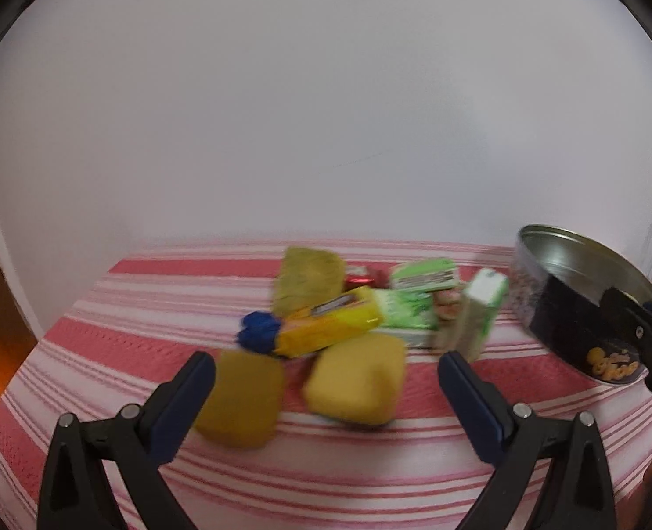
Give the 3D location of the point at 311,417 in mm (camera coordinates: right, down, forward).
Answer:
(-11, 106, 167)

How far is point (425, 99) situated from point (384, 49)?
3.65 inches

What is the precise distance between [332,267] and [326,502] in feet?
0.61

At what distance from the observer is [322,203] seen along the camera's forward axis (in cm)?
39.9

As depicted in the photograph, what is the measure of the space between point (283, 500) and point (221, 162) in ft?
1.37

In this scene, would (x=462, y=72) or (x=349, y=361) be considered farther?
(x=462, y=72)

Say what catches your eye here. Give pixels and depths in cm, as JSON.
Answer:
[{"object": "white-green box", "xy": [483, 315], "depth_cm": 16.1}, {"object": "tin", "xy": [553, 319], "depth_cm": 18.9}, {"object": "olive sponge", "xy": [309, 275], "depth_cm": 24.0}, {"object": "red packet", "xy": [362, 278], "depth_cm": 27.0}]

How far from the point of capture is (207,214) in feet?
1.36

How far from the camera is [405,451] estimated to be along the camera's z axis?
138mm

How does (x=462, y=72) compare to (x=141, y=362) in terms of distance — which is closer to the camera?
(x=141, y=362)

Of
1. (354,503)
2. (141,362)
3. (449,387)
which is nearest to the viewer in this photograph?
(449,387)

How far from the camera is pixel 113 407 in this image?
0.15 metres

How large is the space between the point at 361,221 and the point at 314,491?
1.170ft

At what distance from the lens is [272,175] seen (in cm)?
38.2

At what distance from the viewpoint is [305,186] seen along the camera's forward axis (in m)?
0.39

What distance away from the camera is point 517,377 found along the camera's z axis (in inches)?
6.96

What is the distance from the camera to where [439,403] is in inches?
6.61

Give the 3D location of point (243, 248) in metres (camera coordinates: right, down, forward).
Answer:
(-0.127, -0.025, 0.402)
